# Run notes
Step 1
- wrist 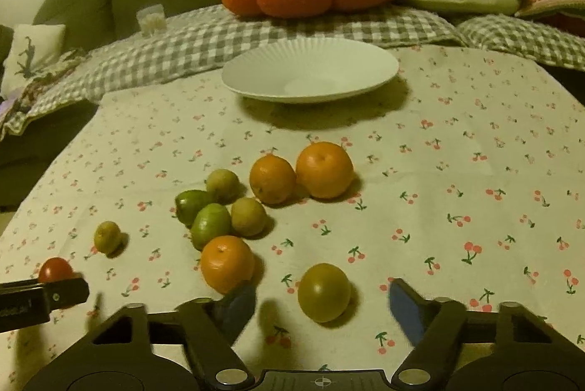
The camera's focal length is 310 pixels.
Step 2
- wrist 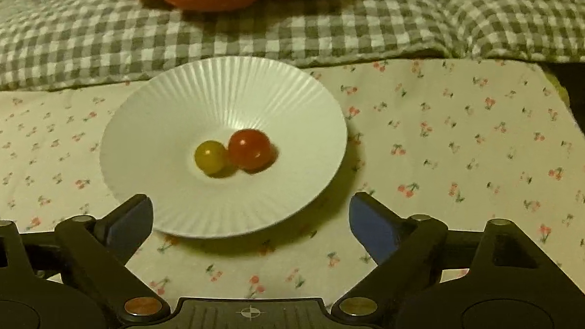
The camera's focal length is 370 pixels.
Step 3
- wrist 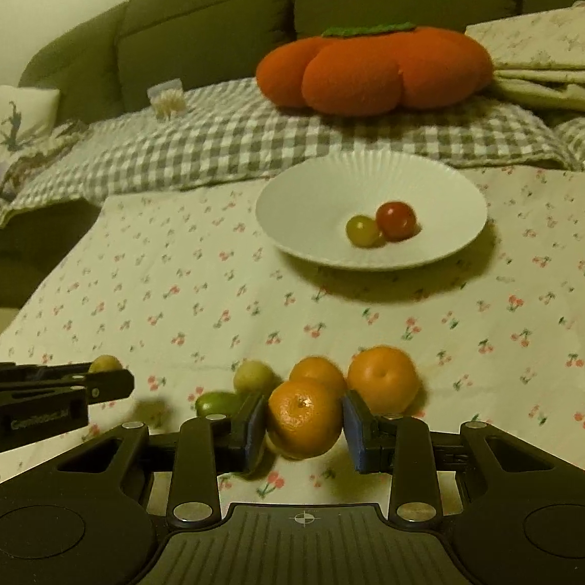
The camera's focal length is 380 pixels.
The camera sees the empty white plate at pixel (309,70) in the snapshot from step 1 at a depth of 39.3 centimeters.
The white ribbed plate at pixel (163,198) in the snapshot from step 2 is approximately 20.6 centimeters in width.
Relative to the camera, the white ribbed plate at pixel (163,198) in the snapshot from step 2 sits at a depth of 27.7 centimeters.
